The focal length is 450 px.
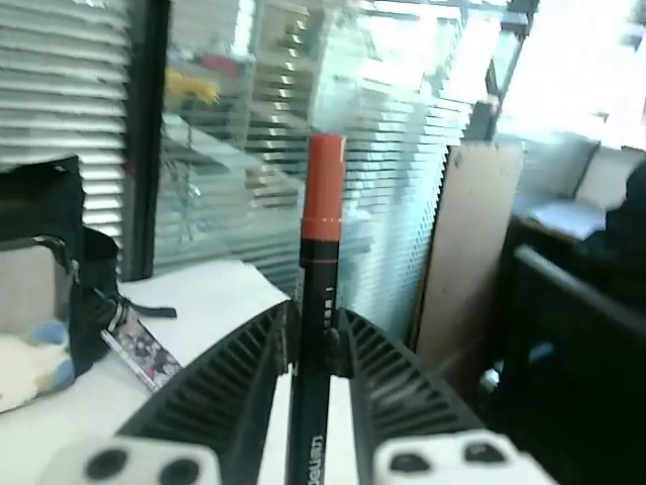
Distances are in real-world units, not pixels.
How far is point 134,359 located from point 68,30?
401 mm

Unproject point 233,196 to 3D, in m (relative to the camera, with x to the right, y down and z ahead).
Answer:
(-0.185, -0.085, 0.838)

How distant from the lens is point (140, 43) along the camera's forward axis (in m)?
0.604

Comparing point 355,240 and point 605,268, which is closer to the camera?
point 605,268

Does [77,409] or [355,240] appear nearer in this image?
[77,409]

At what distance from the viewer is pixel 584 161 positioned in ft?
7.003

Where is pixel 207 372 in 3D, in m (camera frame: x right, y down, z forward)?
(-0.027, 0.027, 0.096)

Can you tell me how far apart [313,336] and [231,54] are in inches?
26.79

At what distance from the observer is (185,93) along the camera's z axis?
26.94 inches

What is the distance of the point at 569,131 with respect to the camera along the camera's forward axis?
1.834m

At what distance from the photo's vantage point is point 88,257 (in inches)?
20.34

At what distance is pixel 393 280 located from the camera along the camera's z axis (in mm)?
1335

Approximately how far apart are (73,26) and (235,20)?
23.0 cm

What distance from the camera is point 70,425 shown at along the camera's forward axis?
0.454m

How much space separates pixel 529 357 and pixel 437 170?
0.660 m

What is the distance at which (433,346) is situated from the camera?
164.7 cm

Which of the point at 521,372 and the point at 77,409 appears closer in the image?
the point at 77,409

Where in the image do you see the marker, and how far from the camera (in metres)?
(325, 193), 0.128 metres
